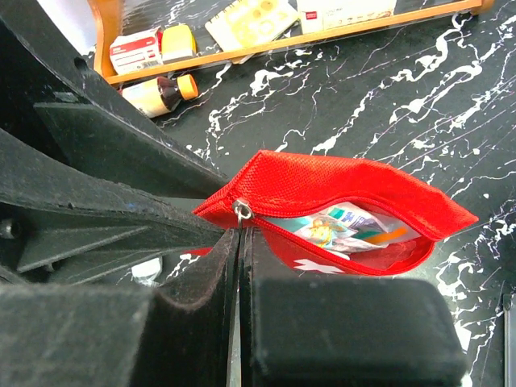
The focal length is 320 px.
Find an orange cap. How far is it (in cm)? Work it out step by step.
Location: (187, 85)
Endpoints: (184, 76), (191, 98)
Size in the image = sqrt((191 - 184)**2 + (98 - 76)**2) = 23 px
Physical size ~ 2.7 cm
Distance = focal length * physical size / size in the image = 320 * 2.7 / 23 = 37.6 cm
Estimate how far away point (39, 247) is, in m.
0.116
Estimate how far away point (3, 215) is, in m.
0.104
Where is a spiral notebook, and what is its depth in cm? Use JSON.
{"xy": [247, 23], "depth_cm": 41.9}
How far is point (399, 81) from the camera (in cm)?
36.9
